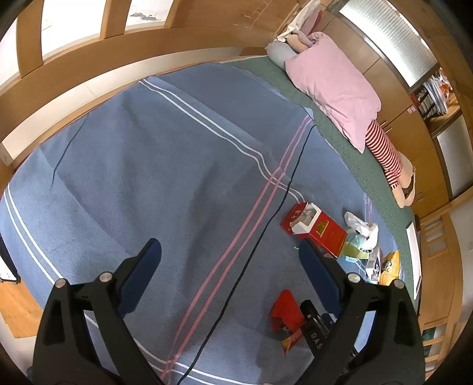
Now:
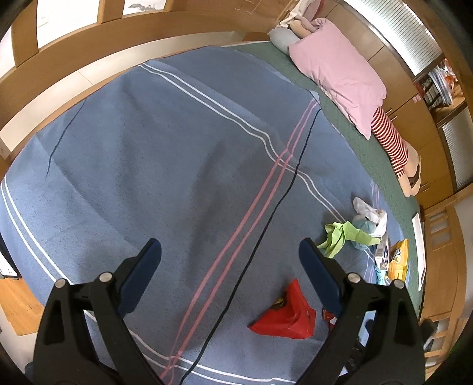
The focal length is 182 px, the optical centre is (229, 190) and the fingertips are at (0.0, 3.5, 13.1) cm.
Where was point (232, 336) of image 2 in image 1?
[226, 343]
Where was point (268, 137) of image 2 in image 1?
[261, 156]
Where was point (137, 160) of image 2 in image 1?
[138, 178]
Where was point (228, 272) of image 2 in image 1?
[222, 284]
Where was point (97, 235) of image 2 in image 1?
[100, 248]
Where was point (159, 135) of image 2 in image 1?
[160, 154]
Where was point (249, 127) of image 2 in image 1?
[243, 147]
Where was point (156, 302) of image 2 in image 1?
[155, 311]
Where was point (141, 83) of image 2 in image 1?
[142, 101]
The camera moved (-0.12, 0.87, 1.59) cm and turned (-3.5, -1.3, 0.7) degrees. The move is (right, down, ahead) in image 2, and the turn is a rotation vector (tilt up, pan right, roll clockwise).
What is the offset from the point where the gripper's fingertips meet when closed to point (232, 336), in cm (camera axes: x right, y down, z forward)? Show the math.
In image 1: (226, 343)
Lens distortion: too large to triangulate
Depth ~ 15.3 cm
Right of the camera ~ 0.3 cm
Down from the camera ~ 16.1 cm
From the fingertips = (right, down, depth) - fingertips = (0.3, 16.1, 15.3) - (0.0, 3.5, 13.1) = (0.3, 12.6, 2.2) cm
Between the fingers? no
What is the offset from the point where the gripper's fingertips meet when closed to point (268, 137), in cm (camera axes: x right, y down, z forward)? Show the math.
In image 1: (261, 156)
Lens distortion: small
Without the rotation = (261, 156) rotated by (3.5, 1.3, -0.7) degrees = (265, 144)
Disparity in y = 144 - 137 = 7 px, too small to triangulate
Depth ~ 27.1 cm
Right of the camera ~ 6.1 cm
Down from the camera ~ -8.3 cm
From the fingertips = (right, down, depth) - fingertips = (6.1, -8.3, 27.1) - (0.0, 3.5, 13.1) = (6.1, -11.8, 14.0) cm
Between the fingers? no
